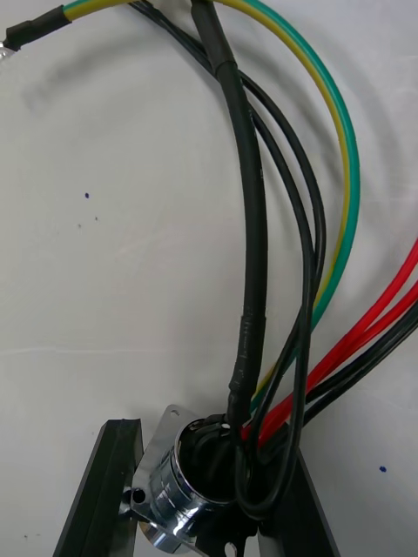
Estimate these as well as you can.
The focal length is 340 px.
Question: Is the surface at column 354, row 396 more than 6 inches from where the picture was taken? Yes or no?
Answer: no

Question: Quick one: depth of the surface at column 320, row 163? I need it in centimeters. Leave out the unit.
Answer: 9

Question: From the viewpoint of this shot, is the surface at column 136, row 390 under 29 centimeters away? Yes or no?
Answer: yes

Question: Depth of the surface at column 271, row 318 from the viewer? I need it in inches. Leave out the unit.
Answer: 4

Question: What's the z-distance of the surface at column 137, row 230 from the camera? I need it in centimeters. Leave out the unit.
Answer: 11

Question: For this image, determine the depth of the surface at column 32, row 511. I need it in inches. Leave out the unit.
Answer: 6

